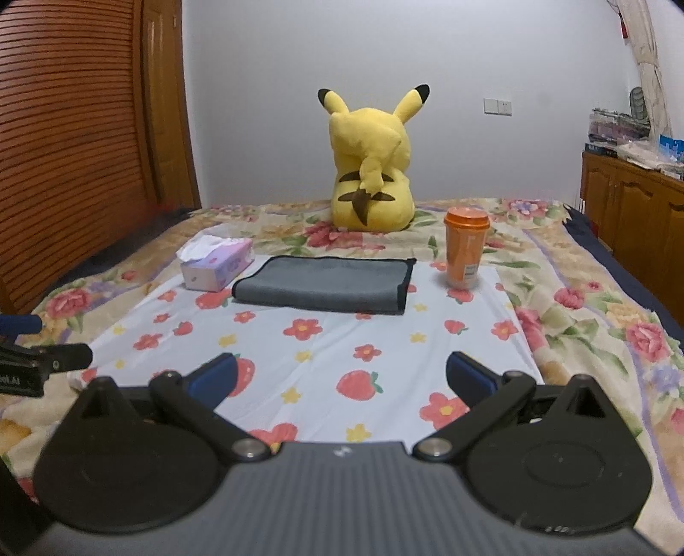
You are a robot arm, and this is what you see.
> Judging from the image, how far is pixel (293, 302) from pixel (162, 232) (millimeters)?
678 millimeters
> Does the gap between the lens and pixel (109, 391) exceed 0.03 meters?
yes
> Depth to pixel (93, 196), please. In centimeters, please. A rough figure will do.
72 centimeters
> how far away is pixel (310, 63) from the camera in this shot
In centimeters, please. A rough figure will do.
153 centimeters
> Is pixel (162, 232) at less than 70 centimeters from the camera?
no
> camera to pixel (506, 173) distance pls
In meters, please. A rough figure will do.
1.62 meters
